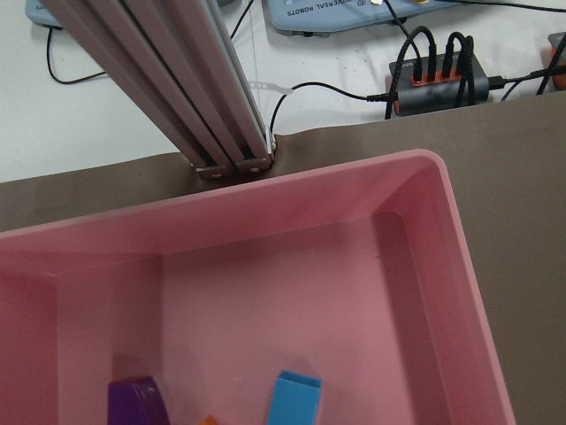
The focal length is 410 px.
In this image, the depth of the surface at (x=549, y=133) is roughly 33.4 cm.
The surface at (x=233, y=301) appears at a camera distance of 33.2 cm.
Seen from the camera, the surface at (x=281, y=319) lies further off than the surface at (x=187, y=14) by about 14.2 cm.
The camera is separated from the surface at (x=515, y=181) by 32.8 cm.
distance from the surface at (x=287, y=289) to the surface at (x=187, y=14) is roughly 21.5 cm
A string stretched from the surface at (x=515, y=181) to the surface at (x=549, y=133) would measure 5.1 cm.
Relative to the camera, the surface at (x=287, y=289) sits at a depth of 32.8 cm.
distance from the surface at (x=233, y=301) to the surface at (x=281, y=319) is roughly 4.2 cm
